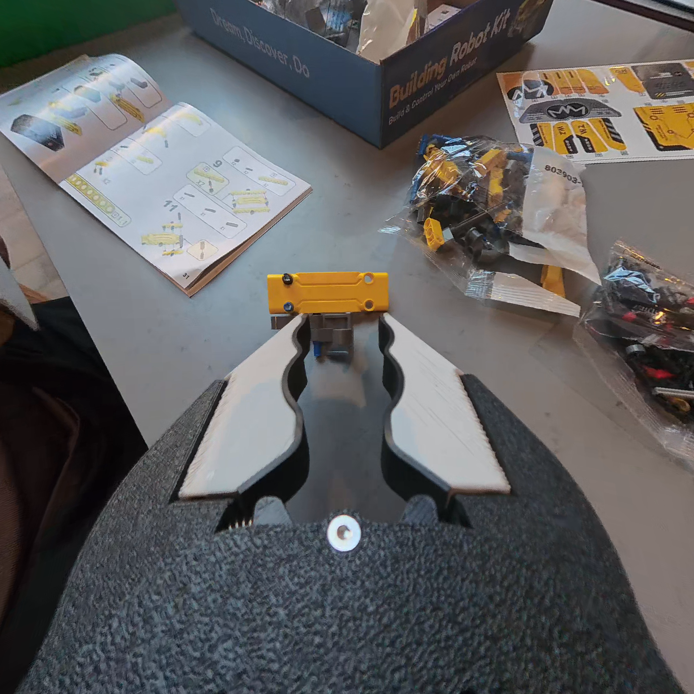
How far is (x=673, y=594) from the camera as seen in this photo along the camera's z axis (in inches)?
4.83

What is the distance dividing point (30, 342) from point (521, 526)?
441mm

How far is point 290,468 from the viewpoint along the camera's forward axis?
0.069 meters

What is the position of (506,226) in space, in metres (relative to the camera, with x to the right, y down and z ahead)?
(0.096, -0.073, 0.175)

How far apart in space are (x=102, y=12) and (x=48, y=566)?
22.23 inches

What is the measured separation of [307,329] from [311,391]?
0.049 metres

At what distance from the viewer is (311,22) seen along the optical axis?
25.1 centimetres

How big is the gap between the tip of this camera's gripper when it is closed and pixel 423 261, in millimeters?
82

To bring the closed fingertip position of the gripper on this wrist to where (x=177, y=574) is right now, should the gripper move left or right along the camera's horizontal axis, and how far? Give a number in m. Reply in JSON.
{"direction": "left", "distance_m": 0.027}

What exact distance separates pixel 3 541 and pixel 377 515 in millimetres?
241

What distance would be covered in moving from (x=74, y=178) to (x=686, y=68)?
0.534m

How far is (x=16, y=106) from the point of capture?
27.4cm

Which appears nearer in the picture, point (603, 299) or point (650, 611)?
point (650, 611)

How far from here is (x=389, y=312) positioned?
0.607 feet

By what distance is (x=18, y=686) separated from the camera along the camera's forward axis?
0.568 feet

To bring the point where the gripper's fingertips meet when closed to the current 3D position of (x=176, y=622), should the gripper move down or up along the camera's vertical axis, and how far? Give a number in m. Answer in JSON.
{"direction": "down", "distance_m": 0.053}

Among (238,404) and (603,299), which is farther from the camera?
(603,299)

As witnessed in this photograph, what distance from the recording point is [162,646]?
0.040 meters

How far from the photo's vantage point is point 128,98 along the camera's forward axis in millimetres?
262

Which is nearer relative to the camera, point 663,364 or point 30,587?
point 663,364

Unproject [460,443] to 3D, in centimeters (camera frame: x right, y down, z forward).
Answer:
(2.8, 2.4, 7.3)

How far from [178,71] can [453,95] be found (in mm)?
290

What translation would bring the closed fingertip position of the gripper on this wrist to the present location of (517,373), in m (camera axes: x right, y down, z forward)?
(0.097, 0.029, 0.011)

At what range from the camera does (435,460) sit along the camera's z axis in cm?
6.9

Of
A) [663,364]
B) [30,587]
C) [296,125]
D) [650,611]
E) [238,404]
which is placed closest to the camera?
[238,404]

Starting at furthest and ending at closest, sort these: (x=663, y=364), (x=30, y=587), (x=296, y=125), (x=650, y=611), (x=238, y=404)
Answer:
(x=296, y=125) → (x=30, y=587) → (x=663, y=364) → (x=650, y=611) → (x=238, y=404)

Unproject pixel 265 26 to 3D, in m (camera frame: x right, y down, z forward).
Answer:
(-0.068, -0.270, 0.245)
